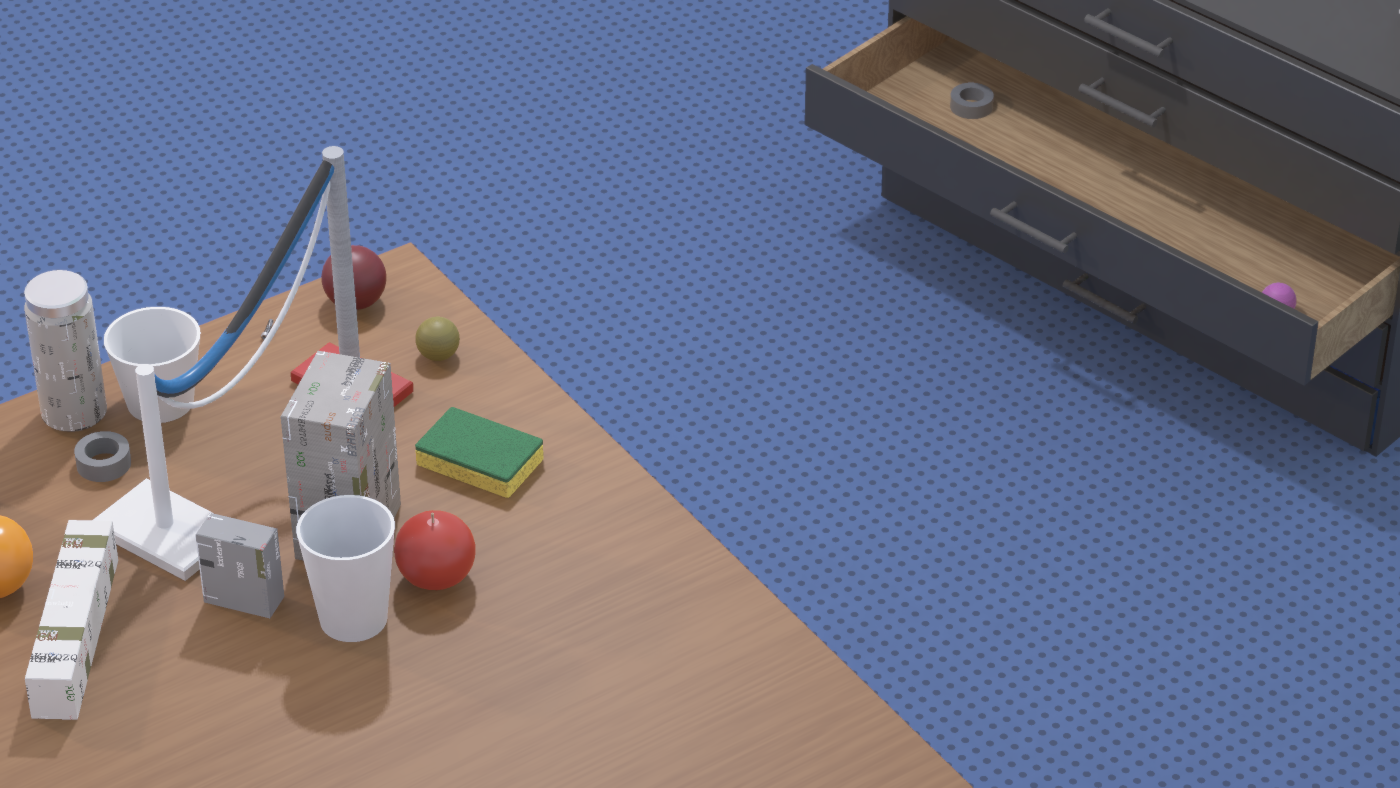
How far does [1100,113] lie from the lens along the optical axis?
4478mm

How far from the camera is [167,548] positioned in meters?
3.14

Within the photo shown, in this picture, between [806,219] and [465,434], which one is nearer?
[465,434]

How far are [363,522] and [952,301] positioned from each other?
1.60m

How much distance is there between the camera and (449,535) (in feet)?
10.11

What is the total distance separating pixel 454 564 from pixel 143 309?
0.45 m

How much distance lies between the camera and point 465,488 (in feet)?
10.58

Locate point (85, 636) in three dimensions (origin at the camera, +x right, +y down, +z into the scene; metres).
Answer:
(-0.531, 0.210, 3.015)

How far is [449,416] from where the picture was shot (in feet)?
10.72

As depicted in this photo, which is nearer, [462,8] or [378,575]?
[378,575]

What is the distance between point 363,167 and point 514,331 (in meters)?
0.42

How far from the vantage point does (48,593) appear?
9.990 feet

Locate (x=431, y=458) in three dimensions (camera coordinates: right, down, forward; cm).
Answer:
(-24.9, 6.0, 323.3)

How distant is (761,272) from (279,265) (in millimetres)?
1490

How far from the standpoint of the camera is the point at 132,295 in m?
4.53

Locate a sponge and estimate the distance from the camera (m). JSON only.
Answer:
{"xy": [479, 452], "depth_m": 3.226}

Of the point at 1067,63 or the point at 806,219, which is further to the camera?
the point at 806,219

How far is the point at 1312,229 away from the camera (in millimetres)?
4285
